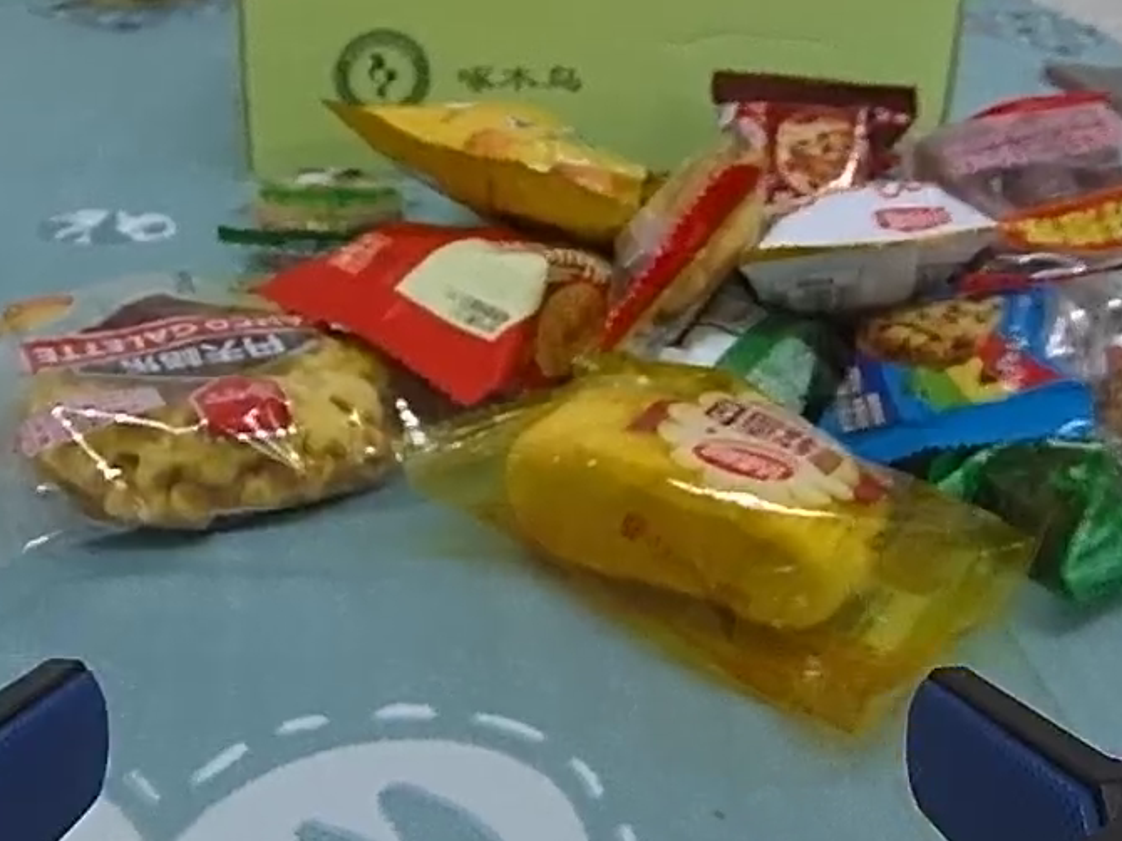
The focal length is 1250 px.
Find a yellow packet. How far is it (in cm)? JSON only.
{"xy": [786, 567], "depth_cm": 23.1}
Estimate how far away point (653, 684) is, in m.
0.239
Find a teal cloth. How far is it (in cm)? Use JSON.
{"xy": [394, 778], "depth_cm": 21.5}
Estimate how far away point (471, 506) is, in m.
0.267
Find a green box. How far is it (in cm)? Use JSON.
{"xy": [598, 14], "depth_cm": 45.3}
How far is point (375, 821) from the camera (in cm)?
20.5
